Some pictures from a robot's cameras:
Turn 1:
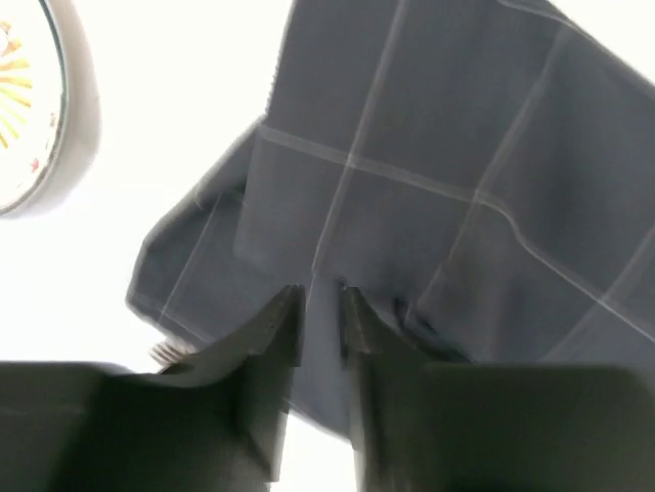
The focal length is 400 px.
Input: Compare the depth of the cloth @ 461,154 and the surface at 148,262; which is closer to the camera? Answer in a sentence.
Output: Looking at the cloth @ 461,154 and the surface at 148,262, the camera sits closer to the cloth @ 461,154.
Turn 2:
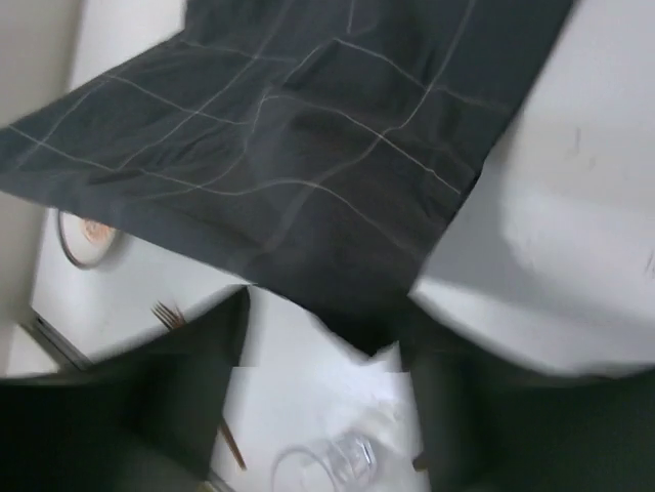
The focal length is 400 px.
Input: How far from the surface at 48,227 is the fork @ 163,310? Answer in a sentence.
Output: Taking depth into account, the fork @ 163,310 and the surface at 48,227 are 39.4 cm apart.
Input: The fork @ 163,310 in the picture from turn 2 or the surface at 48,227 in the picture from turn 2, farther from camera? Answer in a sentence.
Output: Measured from the camera, the farther of the fork @ 163,310 in the picture from turn 2 and the surface at 48,227 in the picture from turn 2 is the surface at 48,227 in the picture from turn 2.
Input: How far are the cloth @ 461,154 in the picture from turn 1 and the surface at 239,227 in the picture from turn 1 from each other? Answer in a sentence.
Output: The actual distance between the cloth @ 461,154 in the picture from turn 1 and the surface at 239,227 in the picture from turn 1 is close to 14.1 cm.
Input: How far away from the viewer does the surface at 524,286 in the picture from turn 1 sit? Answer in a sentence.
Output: Seen from the camera, the surface at 524,286 in the picture from turn 1 lies at a depth of 22.5 cm.
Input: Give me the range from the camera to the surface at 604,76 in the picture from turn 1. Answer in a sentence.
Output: The surface at 604,76 in the picture from turn 1 sits 19.4 cm from the camera.
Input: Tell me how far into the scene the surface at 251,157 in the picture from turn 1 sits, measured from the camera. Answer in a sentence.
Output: From where the picture was taken, the surface at 251,157 in the picture from turn 1 is about 24.8 cm away.
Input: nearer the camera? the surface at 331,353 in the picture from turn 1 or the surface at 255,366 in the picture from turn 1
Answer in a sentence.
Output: Of the surface at 331,353 in the picture from turn 1 and the surface at 255,366 in the picture from turn 1, the lower depth value goes to the surface at 255,366 in the picture from turn 1.
